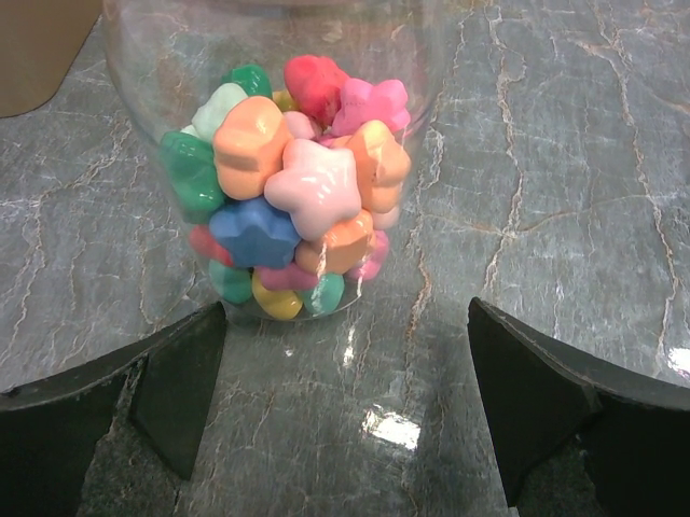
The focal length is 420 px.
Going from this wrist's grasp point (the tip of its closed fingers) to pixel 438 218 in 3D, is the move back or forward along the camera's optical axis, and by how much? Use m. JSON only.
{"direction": "forward", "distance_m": 0.037}

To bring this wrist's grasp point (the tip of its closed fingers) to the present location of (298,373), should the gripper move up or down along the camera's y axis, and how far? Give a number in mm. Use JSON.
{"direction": "down", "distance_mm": 21}

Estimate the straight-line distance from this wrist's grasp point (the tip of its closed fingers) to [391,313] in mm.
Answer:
21

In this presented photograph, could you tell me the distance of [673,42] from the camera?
275mm

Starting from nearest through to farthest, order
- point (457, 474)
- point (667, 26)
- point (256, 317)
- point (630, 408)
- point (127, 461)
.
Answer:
point (630, 408), point (127, 461), point (457, 474), point (256, 317), point (667, 26)

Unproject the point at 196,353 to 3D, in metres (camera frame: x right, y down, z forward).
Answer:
(-0.045, 0.027, 0.122)

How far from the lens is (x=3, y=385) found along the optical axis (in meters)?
0.137

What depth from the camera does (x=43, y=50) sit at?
0.638ft

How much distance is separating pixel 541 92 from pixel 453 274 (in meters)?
0.137

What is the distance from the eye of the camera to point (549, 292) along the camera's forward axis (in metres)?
0.172

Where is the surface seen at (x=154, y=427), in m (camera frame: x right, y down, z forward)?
(-0.045, 0.038, 0.096)

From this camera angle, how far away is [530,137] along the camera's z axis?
0.217 metres

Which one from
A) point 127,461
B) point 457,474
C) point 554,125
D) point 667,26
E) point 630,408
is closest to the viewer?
point 630,408

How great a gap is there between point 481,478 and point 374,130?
0.113 meters

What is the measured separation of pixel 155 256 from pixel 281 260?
0.077 m

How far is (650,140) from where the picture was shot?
225 mm

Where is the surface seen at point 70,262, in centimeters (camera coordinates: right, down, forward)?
(-10.8, 0.1, 16.1)

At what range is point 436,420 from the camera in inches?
5.63

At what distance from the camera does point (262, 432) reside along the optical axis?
0.137 metres

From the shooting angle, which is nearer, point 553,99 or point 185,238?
point 185,238

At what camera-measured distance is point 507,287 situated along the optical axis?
0.172 metres

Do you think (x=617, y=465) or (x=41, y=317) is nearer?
(x=617, y=465)

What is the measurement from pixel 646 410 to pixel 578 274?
0.425 feet

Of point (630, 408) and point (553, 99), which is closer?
point (630, 408)

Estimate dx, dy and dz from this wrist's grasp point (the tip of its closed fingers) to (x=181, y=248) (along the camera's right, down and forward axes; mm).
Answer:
(-66, -23, 18)

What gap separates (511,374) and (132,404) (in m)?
0.090

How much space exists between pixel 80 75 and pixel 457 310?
217 mm
